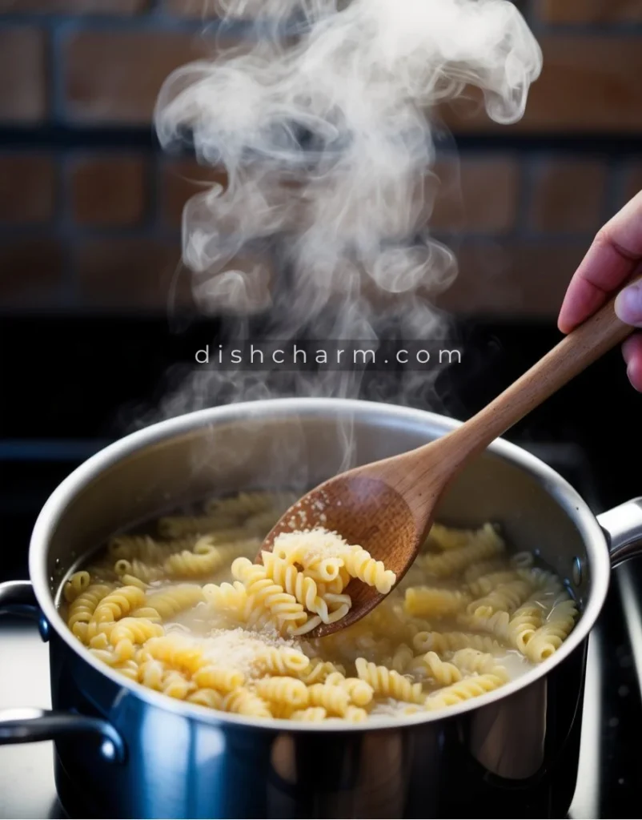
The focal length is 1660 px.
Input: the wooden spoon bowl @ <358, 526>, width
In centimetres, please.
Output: 5.5 cm
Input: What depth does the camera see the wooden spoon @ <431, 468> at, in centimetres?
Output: 69.7 cm
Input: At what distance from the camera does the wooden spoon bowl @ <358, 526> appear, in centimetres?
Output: 70.9 cm
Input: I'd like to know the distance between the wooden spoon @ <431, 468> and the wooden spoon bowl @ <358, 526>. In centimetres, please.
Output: 4.1 cm
